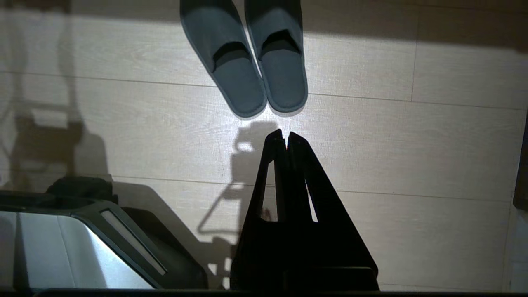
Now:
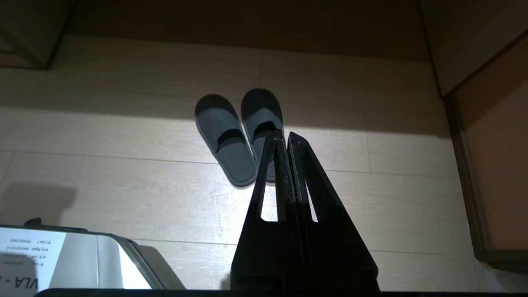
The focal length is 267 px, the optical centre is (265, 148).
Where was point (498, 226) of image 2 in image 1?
out of view
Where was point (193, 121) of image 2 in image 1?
[179, 25]
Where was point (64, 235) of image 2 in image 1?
[15, 216]
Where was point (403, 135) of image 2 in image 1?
[468, 48]
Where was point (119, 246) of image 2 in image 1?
[87, 229]
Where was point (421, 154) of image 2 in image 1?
[484, 77]
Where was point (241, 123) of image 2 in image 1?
[245, 28]
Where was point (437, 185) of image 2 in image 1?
[494, 119]
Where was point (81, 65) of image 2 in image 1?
out of view
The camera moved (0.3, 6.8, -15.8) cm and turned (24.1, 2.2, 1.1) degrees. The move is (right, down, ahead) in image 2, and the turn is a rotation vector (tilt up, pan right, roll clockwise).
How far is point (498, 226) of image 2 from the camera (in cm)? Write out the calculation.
Match in image 1: out of view, so can't triangulate
Depth by eye ≈ 62.2 cm
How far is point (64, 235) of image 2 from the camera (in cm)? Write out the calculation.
Match in image 1: (15, 216)
Lens distortion: small
With the camera's turn undone = (15, 216) rotated by (-24.1, -2.2, -1.1) degrees = (-69, 374)
Parallax in y = 374 − 235 = 139 px
Pixels from centre = 374 − 148 = 226 px
Depth = (focal length × move down − pixels from centre × move ahead) / parallax = (267 × 6.8 − 226 × (-15.8)) / 139 = (1815.6 − (-3570.8)) / 139 = 5386.4 / 139 = 38.8 cm
